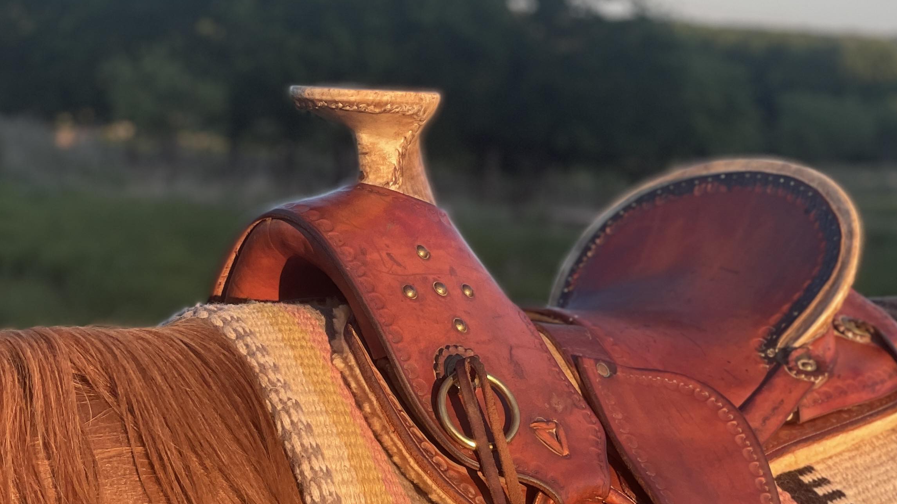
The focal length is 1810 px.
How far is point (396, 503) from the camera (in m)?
1.296
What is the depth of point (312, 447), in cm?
127.8
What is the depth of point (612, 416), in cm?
138.9
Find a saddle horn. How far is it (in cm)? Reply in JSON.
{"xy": [380, 131], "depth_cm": 142.2}
